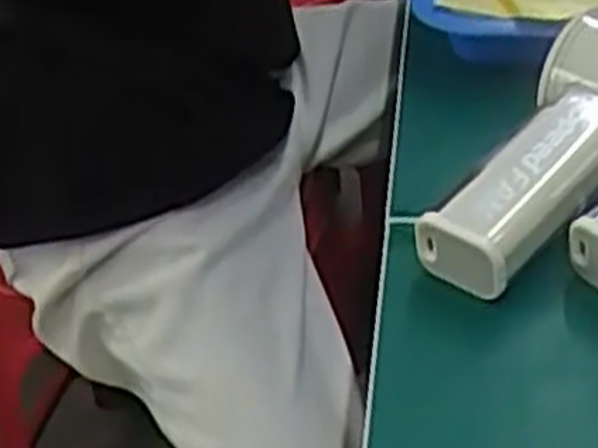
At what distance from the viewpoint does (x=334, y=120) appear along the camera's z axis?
101.0 cm

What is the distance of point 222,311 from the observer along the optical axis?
801 mm

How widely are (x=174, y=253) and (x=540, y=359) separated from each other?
44.8cm

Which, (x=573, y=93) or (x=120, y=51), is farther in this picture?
(x=120, y=51)

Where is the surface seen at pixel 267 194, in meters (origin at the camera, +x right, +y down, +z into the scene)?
(-0.023, -0.022, 0.862)

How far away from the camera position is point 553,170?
1.393ft

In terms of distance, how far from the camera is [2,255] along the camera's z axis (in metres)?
0.854

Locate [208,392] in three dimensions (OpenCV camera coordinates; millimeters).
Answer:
(-65, 122, 808)

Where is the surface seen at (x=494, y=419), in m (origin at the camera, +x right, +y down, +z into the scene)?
(0.065, 0.065, 0.362)

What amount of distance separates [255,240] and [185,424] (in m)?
0.144

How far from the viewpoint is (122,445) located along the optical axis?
1.417 m

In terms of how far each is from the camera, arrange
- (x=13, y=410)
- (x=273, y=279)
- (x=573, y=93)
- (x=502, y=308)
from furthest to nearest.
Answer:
(x=13, y=410)
(x=273, y=279)
(x=573, y=93)
(x=502, y=308)

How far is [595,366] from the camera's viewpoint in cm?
38.5

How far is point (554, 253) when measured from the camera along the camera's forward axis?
1.378 feet

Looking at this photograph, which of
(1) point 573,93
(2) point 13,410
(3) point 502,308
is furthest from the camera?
(2) point 13,410

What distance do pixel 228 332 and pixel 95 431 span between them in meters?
0.686

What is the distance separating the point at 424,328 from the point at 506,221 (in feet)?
0.164

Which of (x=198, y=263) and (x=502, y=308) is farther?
(x=198, y=263)

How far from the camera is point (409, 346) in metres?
0.392

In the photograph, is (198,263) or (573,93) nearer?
(573,93)

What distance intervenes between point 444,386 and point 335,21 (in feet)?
2.482

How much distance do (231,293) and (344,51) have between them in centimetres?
31.8

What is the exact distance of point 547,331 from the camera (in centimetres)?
40.2
